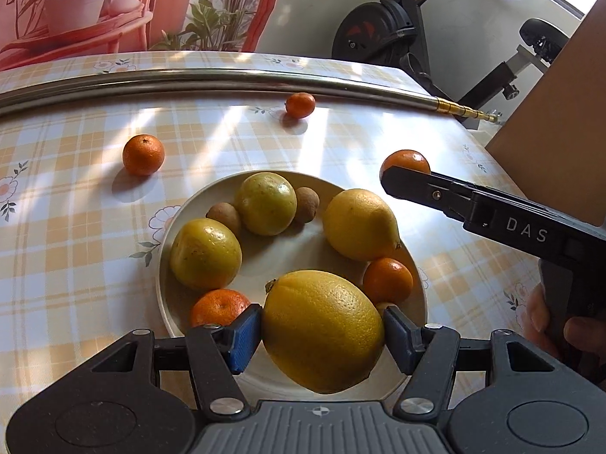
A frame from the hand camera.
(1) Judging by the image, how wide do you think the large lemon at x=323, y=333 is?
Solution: 5.2 centimeters
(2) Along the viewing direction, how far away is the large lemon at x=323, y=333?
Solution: 12.2 centimeters
